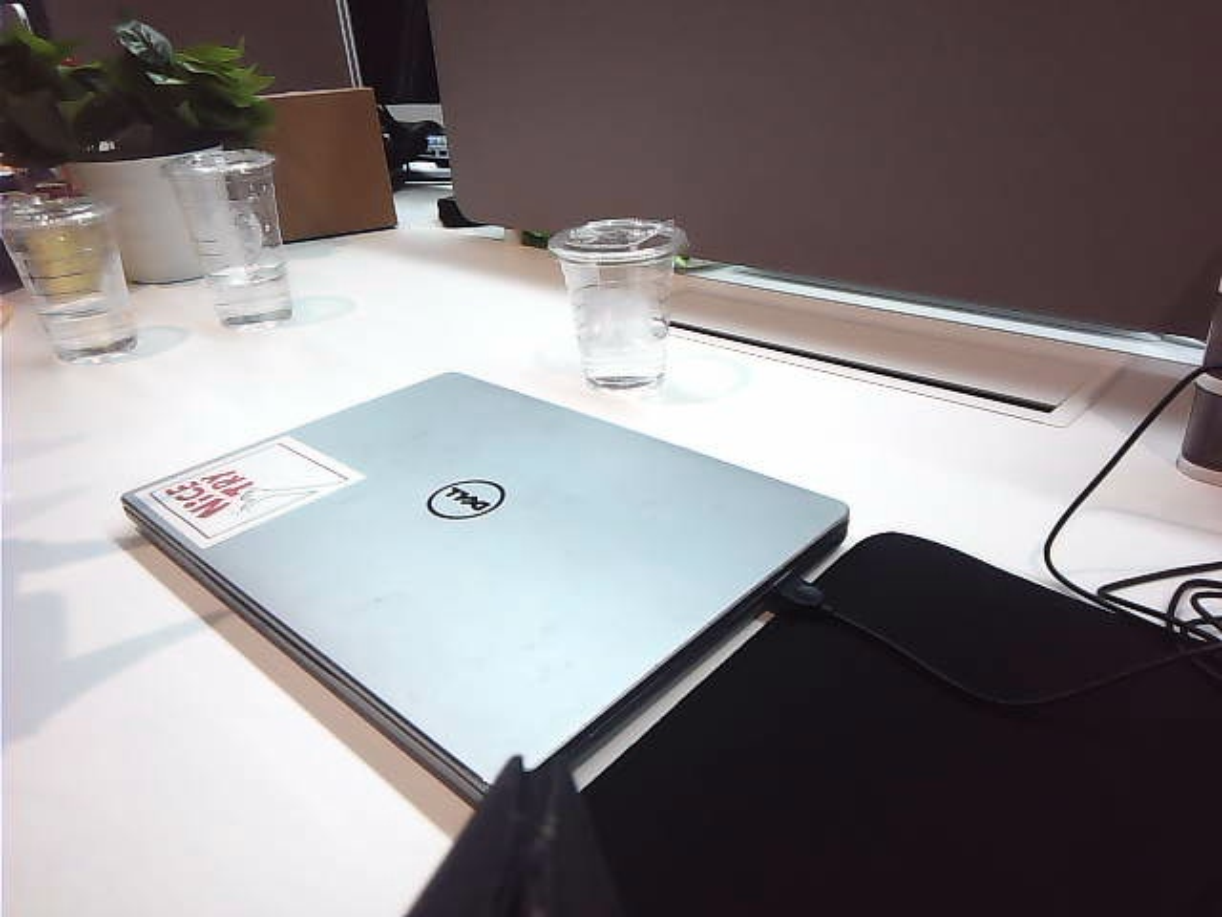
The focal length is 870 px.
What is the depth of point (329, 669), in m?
0.344
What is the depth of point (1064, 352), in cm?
64.9
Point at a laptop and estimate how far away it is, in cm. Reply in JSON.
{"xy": [478, 554], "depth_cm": 40.6}
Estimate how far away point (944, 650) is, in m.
0.348
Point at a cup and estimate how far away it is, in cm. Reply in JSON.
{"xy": [615, 306], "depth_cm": 58.2}
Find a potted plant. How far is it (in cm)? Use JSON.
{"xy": [134, 113], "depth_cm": 91.5}
